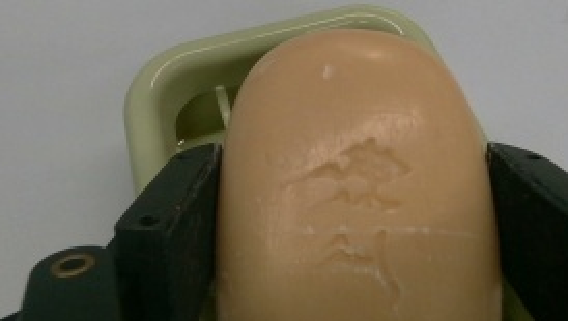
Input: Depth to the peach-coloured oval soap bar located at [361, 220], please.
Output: approx. 2.9 inches
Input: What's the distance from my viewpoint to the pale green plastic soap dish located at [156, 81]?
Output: approx. 4.7 inches
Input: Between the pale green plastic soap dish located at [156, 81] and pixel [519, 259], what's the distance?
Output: approx. 3.7 inches
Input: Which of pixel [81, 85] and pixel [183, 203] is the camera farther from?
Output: pixel [81, 85]
